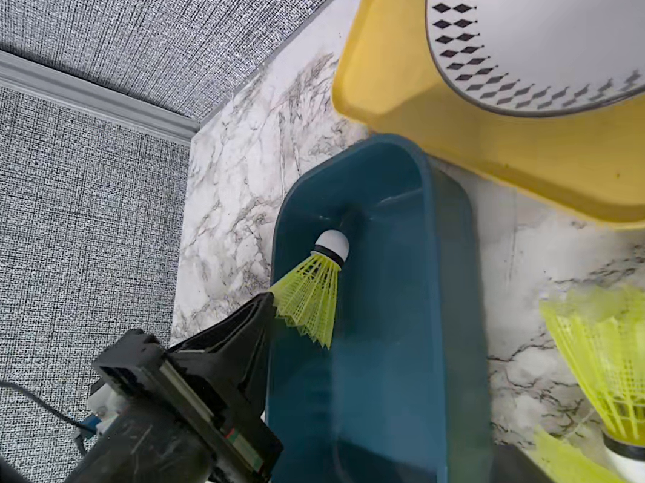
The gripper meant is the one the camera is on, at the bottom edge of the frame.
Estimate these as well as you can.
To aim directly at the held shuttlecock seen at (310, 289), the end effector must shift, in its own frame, down.
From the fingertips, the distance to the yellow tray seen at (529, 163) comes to 222 millimeters.
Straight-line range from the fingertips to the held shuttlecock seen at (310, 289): 203 millimeters.
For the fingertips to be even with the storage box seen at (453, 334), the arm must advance 112 millimeters.
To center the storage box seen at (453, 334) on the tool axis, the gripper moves 76 millimeters to the right and 48 millimeters down.
